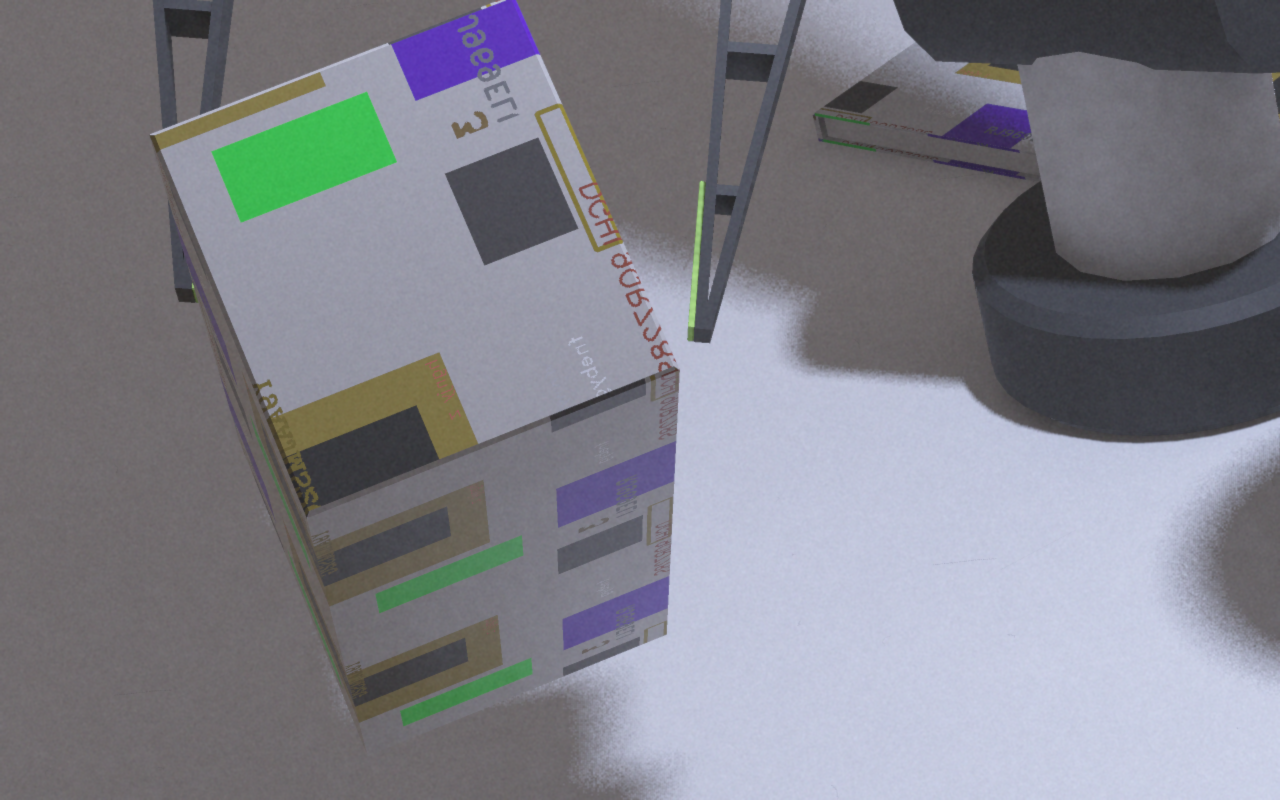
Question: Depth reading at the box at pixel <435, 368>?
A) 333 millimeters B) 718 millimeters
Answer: B

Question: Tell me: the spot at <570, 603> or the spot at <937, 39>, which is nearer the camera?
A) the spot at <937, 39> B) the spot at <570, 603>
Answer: B

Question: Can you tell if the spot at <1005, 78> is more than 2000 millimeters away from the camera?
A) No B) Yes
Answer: A

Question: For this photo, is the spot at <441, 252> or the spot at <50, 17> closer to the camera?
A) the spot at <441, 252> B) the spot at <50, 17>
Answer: A

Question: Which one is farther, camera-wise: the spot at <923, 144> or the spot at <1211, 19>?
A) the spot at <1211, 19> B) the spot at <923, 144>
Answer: B

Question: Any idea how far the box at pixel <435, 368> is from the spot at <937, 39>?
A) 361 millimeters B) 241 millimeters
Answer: A

